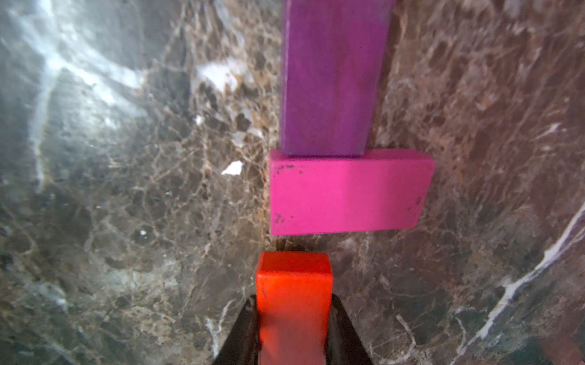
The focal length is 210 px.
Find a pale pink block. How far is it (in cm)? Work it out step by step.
Position in the image: (366, 193)
Endpoints: (270, 192), (426, 191)
Size in pixels = sqrt((426 - 270)^2 + (192 - 191)^2) = 156 px
Physical size ≈ 6.0 cm
Depth = focal length * physical size / size in pixels = 210 * 6.0 / 156 = 8.1 cm
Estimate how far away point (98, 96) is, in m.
0.07
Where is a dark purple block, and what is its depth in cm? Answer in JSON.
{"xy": [336, 32], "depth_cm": 5.6}
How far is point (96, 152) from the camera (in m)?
0.07
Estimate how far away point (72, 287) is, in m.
0.10
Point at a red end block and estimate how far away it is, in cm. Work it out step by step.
Position in the image: (293, 275)
Endpoints: (257, 308), (329, 308)
Size in pixels = 329 - 257 = 72 px
Physical size ≈ 2.9 cm
Depth = focal length * physical size / size in pixels = 210 * 2.9 / 72 = 8.5 cm
